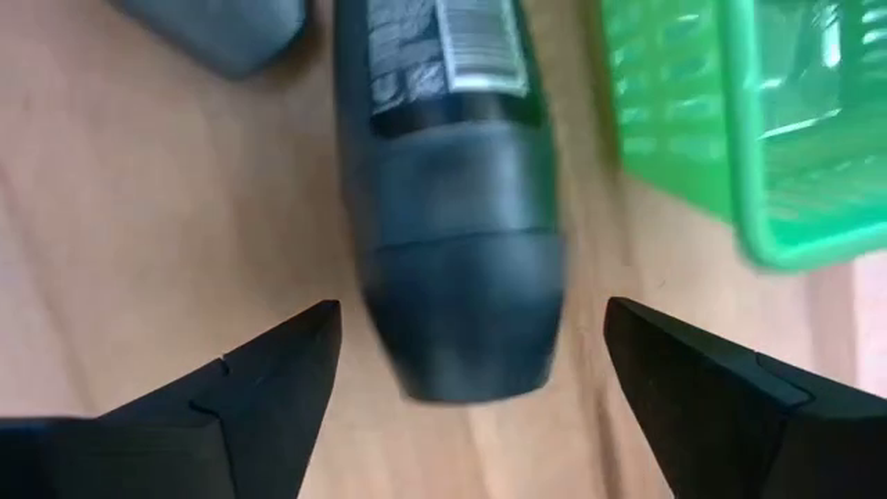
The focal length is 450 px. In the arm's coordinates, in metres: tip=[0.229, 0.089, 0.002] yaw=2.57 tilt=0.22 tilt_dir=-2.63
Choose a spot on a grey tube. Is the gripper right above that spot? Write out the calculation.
Grey tube: at (451, 208)
Going straight down, the gripper lands at: (486, 327)
Offset right in the image: about -0.012 m
Offset up in the image: about 0.030 m
Image right, in the arm's axes = (cos(yaw), sin(yaw)) = (cos(2.57), sin(2.57)) = (-0.841, 0.541)
Image up, in the arm's axes = (-sin(yaw), cos(yaw)) = (-0.541, -0.841)
Move = offset right * image right + offset up * image up = -0.012 * (-0.841, 0.541) + 0.030 * (-0.541, -0.841) = (-0.006, -0.032) m
Target = tip + move = (0.229, 0.089) + (-0.006, -0.032) = (0.223, 0.057) m
Distance to move = sqrt((-0.006)^2 + (-0.032)^2) = 0.033 m
Lined up (within 0.02 m)? 0.033 >= 0.02, so no
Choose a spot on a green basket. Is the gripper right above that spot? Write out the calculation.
Green basket: at (735, 125)
Going straight down, the gripper lands at: (486, 327)
Offset right in the image: about 0.029 m
Offset up in the image: about 0.044 m
Image right, in the arm's axes = (cos(yaw), sin(yaw)) = (cos(2.57), sin(2.57)) = (-0.841, 0.541)
Image up, in the arm's axes = (-sin(yaw), cos(yaw)) = (-0.541, -0.841)
Move = offset right * image right + offset up * image up = 0.029 * (-0.841, 0.541) + 0.044 * (-0.541, -0.841) = (-0.048, -0.021) m
Target = tip + move = (0.229, 0.089) + (-0.048, -0.021) = (0.181, 0.068) m
Distance to move = sqrt((-0.048)^2 + (-0.021)^2) = 0.052 m
Lined up (within 0.02 m)? 0.052 >= 0.02, so no
